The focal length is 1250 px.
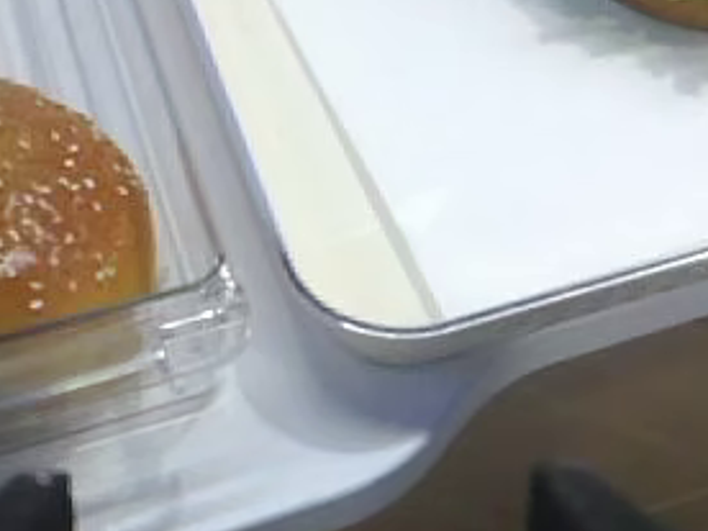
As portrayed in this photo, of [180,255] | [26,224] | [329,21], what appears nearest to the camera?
[26,224]

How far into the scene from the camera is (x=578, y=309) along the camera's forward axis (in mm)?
292

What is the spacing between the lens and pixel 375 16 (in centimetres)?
37.4

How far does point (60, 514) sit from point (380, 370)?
19.6 centimetres

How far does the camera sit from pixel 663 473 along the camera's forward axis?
1153 mm

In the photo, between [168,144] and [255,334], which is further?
[168,144]

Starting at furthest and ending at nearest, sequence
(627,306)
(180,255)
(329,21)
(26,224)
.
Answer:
1. (329,21)
2. (180,255)
3. (627,306)
4. (26,224)

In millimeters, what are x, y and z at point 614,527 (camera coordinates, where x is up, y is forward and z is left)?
(-21, 103, -21)

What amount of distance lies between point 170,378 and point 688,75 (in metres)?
0.172

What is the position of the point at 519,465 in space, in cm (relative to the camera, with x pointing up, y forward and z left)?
(-18.4, 116.0, -15.2)

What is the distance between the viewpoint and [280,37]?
370 millimetres

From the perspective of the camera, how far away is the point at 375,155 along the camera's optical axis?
343 millimetres

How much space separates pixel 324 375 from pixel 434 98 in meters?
0.093

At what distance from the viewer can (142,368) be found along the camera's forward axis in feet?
0.877

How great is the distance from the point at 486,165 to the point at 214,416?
10.2cm

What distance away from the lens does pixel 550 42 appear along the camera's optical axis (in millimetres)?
366

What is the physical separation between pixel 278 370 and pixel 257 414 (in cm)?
1.3

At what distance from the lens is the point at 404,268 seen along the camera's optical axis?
32.0cm

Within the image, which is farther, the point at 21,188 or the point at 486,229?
the point at 486,229

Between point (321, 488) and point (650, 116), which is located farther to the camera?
point (650, 116)

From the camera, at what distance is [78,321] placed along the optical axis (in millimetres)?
255

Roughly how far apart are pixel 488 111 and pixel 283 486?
12.5cm

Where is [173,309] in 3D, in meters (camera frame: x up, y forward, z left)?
(-0.009, 0.259, 0.038)
